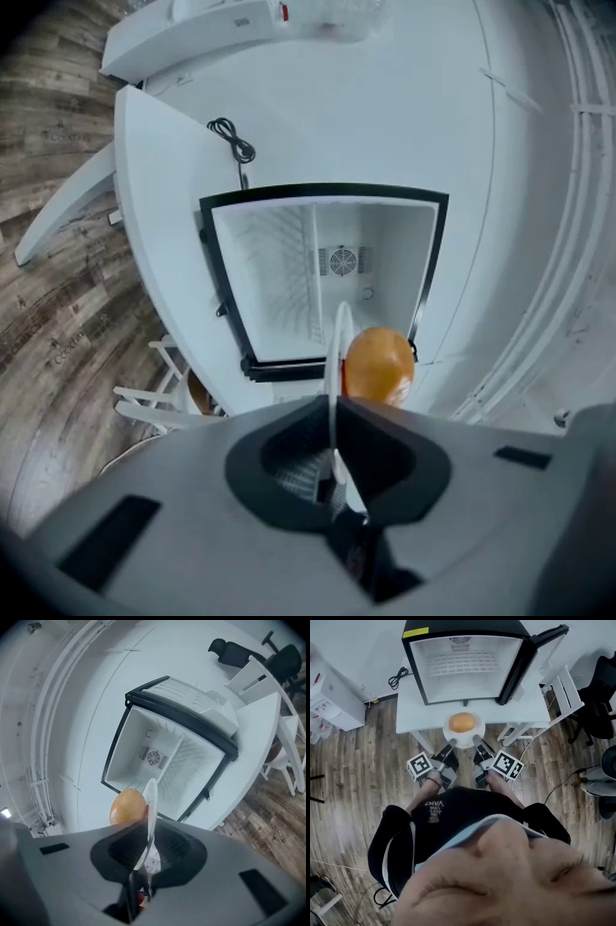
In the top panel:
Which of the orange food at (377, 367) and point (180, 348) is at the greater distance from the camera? Point (180, 348)
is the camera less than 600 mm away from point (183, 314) Yes
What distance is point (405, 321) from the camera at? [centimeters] 43.9 cm
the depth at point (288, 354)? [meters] 0.483 m
